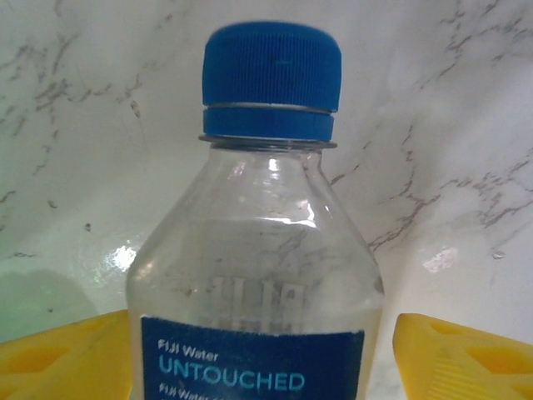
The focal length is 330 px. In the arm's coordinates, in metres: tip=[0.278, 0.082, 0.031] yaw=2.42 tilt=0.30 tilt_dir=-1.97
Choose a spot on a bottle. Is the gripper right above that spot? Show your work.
Bottle: pixel (254, 291)
Spot straight below the gripper: (274, 298)
Offset right in the image ≈ 0.000 m
Offset up in the image ≈ 0.024 m
Image right, in the arm's axes = (cos(yaw), sin(yaw)) = (cos(2.42), sin(2.42)) = (-0.751, 0.661)
Image up, in the arm's axes = (-sin(yaw), cos(yaw)) = (-0.661, -0.751)
Move = offset right × image right + offset up × image up = 0.000 × (-0.751, 0.661) + 0.024 × (-0.661, -0.751) = (-0.016, -0.018) m
Goal = tip + move = (0.278, 0.082) + (-0.016, -0.018) = (0.262, 0.064) m
Distance to move = √((-0.016)² + (-0.018)²) = 0.024 m
Lined up (within 0.02 m)? 0.024 ≥ 0.02, so no
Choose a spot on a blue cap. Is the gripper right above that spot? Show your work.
Blue cap: pixel (276, 66)
Spot straight below the gripper: (274, 298)
Offset right in the image ≈ 0.004 m
Offset up in the image ≈ 0.067 m
Image right, in the arm's axes = (cos(yaw), sin(yaw)) = (cos(2.42), sin(2.42)) = (-0.751, 0.661)
Image up, in the arm's axes = (-sin(yaw), cos(yaw)) = (-0.661, -0.751)
Move = offset right × image right + offset up × image up = 0.004 × (-0.751, 0.661) + 0.067 × (-0.661, -0.751) = (-0.047, -0.048) m
Goal = tip + move = (0.278, 0.082) + (-0.047, -0.048) = (0.231, 0.034) m
Distance to move = √((-0.047)² + (-0.048)²) = 0.067 m
Lined up (within 0.02 m)? 0.067 ≥ 0.02, so no
